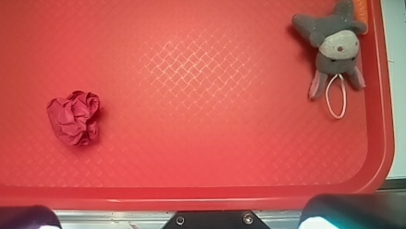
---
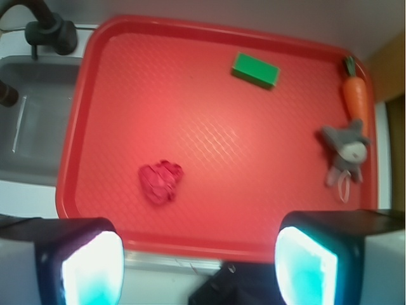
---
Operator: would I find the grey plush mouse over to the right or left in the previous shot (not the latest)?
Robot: right
